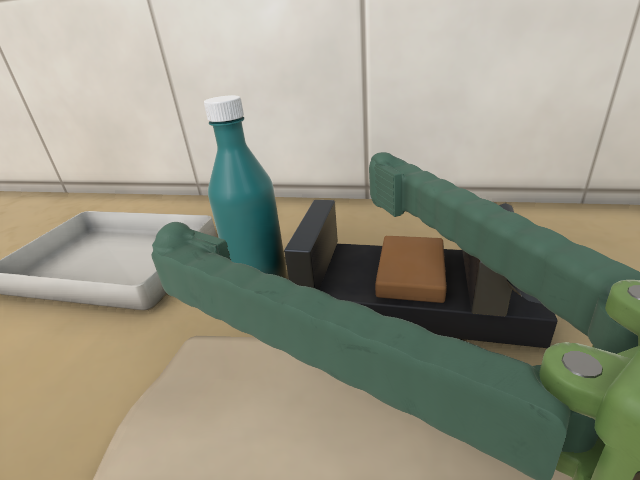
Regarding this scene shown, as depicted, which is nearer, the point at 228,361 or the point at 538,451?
the point at 538,451

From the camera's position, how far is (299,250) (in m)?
0.320

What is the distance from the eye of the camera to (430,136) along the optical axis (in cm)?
52.7

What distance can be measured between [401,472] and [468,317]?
0.525 feet

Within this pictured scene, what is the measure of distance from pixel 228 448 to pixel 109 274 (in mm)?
339

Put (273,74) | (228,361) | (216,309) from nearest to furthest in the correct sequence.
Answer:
1. (216,309)
2. (228,361)
3. (273,74)

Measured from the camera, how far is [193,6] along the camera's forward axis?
0.514m

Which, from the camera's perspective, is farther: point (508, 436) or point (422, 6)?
point (422, 6)

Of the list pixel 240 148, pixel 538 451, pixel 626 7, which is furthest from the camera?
pixel 626 7

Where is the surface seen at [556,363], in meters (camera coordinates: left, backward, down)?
(-0.065, -0.104, 0.034)

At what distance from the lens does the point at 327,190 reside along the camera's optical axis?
0.608m

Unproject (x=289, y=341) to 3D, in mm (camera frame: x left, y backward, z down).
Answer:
(13, -154, 42)

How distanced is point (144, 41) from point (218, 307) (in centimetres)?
54.0

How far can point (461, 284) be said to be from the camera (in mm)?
344

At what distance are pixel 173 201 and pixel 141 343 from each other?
353 mm

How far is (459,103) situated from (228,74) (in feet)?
1.080

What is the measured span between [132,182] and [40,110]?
0.193 metres

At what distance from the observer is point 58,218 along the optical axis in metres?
0.638

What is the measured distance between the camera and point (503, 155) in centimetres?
51.7

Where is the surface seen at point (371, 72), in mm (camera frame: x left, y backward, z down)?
(-69, -503, -225)

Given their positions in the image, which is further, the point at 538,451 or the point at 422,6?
the point at 422,6

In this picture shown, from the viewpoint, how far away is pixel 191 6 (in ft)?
1.688

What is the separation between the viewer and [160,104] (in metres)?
0.601
